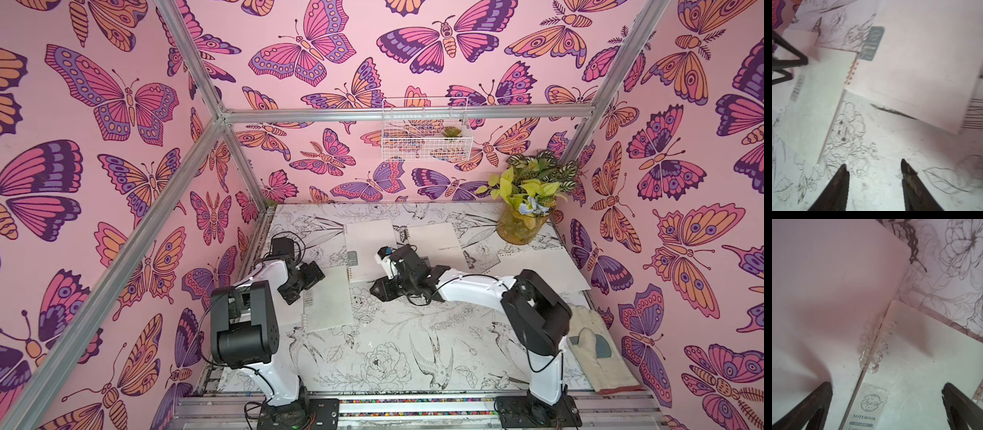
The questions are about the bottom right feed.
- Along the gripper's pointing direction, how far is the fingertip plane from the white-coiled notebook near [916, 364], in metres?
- 0.029 m.
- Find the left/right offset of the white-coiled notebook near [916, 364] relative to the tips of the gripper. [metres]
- Right 0.030 m.
